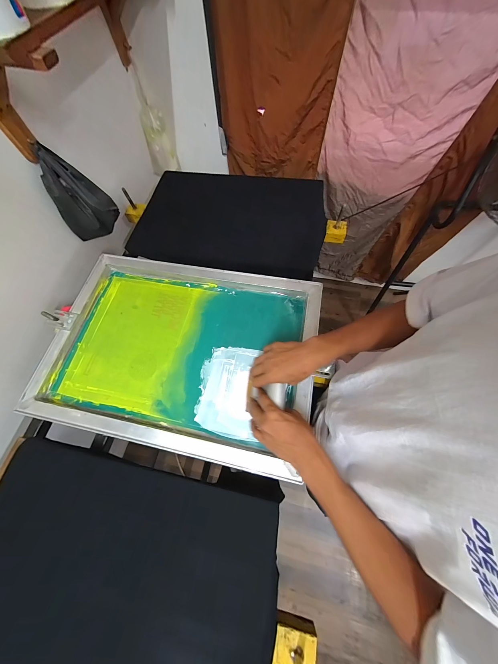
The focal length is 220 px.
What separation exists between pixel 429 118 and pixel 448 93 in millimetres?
60

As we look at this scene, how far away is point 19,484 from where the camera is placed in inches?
17.83

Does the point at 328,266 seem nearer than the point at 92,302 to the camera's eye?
No

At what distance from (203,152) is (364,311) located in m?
1.303

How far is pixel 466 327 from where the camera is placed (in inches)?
8.64

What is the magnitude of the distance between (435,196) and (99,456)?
1453mm

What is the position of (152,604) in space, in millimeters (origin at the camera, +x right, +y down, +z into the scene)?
(-171, 482, 397)

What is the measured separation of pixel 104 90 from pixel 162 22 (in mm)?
280

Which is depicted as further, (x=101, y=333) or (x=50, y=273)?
(x=50, y=273)

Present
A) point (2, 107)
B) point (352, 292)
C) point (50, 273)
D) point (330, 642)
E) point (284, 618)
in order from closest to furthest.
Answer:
point (284, 618) < point (2, 107) < point (50, 273) < point (330, 642) < point (352, 292)

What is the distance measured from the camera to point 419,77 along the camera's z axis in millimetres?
660

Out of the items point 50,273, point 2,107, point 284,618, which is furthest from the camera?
point 50,273

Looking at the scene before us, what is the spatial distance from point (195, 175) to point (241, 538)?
109.9 cm

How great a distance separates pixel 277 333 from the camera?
58.4 centimetres

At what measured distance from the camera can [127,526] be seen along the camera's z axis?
18.08 inches

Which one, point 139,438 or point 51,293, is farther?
point 51,293

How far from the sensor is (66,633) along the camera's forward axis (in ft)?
1.281

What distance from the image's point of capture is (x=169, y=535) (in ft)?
1.523

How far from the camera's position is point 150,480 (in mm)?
543

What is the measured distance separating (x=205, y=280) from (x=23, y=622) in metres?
0.742

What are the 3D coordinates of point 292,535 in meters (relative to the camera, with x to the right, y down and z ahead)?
(0.214, 0.999, 1.100)

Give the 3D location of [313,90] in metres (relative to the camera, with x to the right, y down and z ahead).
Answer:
(0.216, -0.806, 0.747)

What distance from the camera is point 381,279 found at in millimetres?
1472
